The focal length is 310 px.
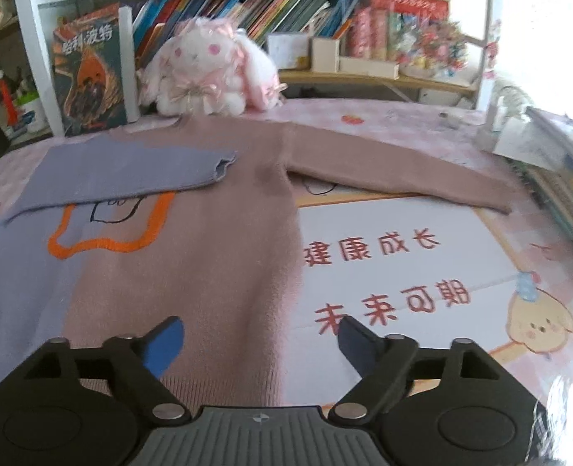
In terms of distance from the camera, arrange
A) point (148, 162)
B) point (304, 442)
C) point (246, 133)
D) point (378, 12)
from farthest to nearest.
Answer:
1. point (378, 12)
2. point (246, 133)
3. point (148, 162)
4. point (304, 442)

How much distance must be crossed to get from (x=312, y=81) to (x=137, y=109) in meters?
0.330

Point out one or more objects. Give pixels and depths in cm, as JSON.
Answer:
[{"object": "white plush rabbit", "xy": [206, 70], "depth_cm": 42.3}, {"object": "pink sleeve", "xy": [393, 173], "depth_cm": 33.8}, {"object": "upright book", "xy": [91, 65], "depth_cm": 40.7}]

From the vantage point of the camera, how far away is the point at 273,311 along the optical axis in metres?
0.206

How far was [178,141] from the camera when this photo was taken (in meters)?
0.395

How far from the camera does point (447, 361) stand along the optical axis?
75mm

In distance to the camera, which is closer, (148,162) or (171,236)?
(171,236)

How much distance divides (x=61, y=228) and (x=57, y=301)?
0.106 m

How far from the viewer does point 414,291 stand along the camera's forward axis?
0.229 m

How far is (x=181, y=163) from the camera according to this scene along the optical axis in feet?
1.114

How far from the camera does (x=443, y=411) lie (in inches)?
2.02

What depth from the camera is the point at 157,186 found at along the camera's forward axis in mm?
310

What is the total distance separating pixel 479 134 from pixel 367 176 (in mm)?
275

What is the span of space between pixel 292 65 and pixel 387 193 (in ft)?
1.276

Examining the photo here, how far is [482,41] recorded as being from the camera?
19.20 inches

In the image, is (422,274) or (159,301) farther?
(422,274)

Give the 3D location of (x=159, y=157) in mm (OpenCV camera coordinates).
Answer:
(-158, -97, 360)

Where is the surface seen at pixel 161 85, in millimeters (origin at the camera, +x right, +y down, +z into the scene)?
(-208, -257, 458)
